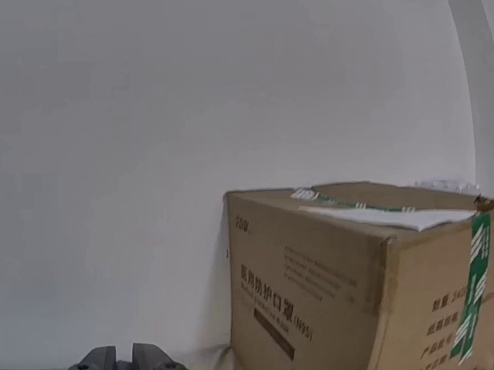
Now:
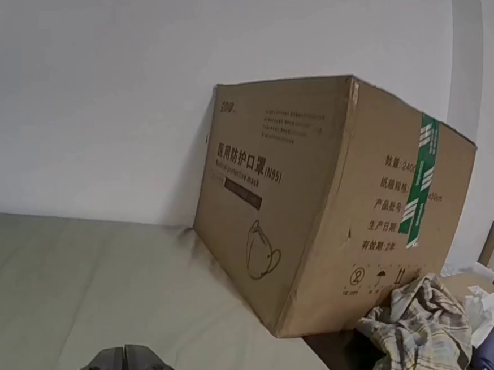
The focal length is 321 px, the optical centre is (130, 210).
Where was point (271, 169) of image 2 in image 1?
[300, 320]
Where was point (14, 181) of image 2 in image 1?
[36, 338]
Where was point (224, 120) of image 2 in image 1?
[241, 239]
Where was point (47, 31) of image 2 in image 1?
[28, 182]
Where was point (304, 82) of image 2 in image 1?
[327, 227]
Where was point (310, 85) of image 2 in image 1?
[334, 233]
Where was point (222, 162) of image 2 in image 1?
[248, 289]
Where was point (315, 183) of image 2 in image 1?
[349, 358]
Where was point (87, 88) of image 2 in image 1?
[86, 236]
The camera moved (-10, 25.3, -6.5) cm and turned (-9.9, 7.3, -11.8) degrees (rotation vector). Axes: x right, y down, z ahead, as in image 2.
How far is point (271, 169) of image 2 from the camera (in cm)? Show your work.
Match in image 1: (300, 320)
Lens distortion: too large to triangulate
Depth ~ 65.5 cm
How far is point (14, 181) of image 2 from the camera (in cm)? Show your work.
Match in image 1: (36, 338)
Lens distortion: too large to triangulate
Depth ~ 99.7 cm
